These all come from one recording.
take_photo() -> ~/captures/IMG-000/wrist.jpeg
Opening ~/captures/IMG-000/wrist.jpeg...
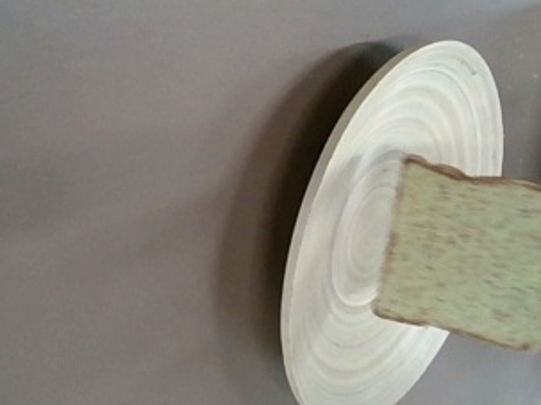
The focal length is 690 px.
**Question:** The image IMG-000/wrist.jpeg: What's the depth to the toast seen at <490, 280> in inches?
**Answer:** The depth is 19.2 inches.

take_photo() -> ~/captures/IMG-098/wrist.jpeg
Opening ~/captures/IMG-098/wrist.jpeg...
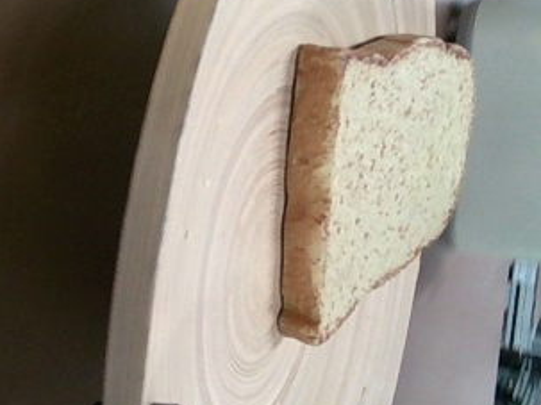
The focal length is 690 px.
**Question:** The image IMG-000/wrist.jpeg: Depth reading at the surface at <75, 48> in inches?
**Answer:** Its depth is about 12.5 inches.

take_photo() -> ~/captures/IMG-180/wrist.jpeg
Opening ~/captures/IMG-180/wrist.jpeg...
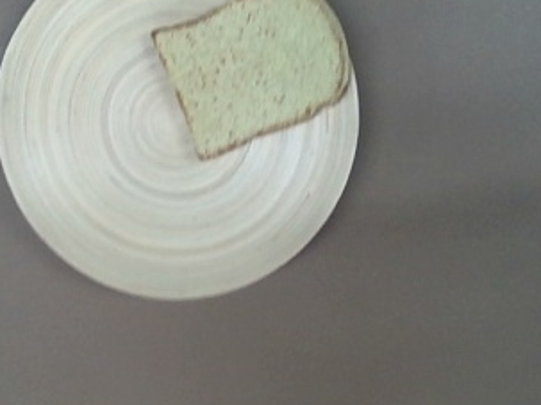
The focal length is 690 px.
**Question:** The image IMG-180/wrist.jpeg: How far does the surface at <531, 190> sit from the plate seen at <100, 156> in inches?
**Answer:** Roughly 14.9 inches in a straight line.

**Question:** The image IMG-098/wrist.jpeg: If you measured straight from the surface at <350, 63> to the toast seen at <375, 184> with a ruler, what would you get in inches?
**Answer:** It comes to 2.3 inches.

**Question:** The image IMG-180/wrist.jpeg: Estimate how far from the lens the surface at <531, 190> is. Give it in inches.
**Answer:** That's 25.3 inches.

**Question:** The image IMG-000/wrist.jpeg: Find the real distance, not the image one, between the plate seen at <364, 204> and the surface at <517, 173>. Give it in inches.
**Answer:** I'd say 13.2 inches.

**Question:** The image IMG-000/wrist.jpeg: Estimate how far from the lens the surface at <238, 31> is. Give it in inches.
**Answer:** Roughly 15.8 inches.

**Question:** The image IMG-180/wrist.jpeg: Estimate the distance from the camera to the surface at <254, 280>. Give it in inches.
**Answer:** The surface at <254, 280> sits about 23.8 inches away.

